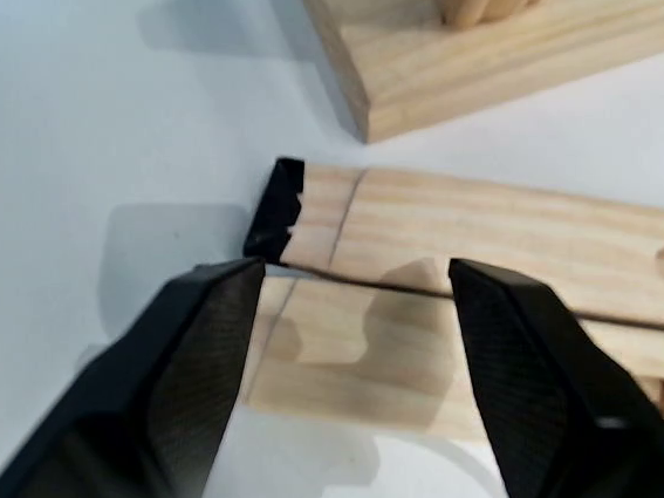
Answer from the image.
### What distance separates the surface at (556, 313) from the camera? Report lengths in cm. Leave out the unit.
6.4

### 24 centimetres — is the surface at (378, 224) closer than that to the camera? Write 1 for yes and 0 for no.
1

### Range to the surface at (380, 141)? Report lengths in cm. Leave out the unit.
12.9

### Identify the one closer to the camera: the surface at (494, 264) or the surface at (519, 335).
surface at (519, 335)

### How far do you reckon the surface at (55, 261) is from the surface at (255, 459)? Report lengths in cm. Leave out the unit.
8.8

### What is the true 3D distance from the surface at (380, 141) to the surface at (378, 224)? Report lengths in cm. Leave out the unit.
3.5

